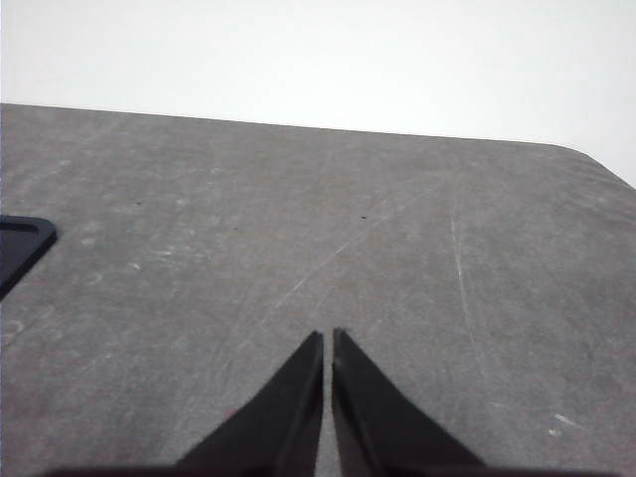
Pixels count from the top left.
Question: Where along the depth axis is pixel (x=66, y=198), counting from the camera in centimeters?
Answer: Approximately 44.8 cm.

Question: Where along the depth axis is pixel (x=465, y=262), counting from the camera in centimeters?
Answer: Approximately 40.9 cm.

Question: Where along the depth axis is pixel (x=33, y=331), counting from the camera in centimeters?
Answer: Approximately 29.3 cm.

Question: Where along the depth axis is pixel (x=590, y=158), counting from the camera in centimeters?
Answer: Approximately 71.0 cm.

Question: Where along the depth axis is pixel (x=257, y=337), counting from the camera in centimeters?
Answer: Approximately 30.6 cm.

